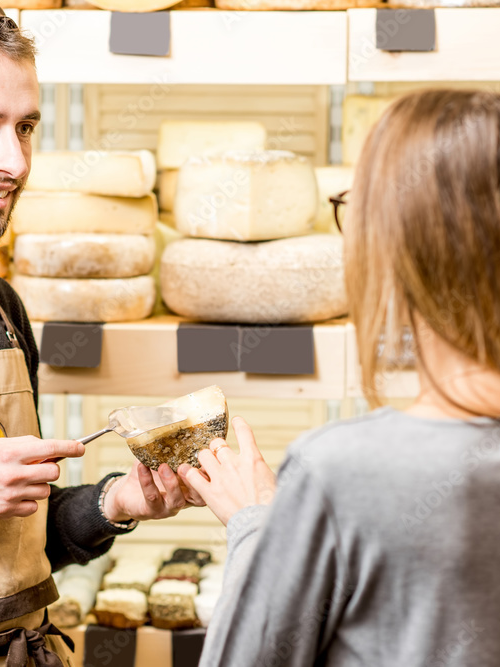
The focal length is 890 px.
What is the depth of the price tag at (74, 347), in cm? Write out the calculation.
Edge pixels: (41, 343), (101, 343)
True size ≈ 11.8 cm
Size in the image = 101 - 41 = 60 px
Distance = focal length · true size / size in the image = 890 · 11.8 / 60 = 175.0 cm
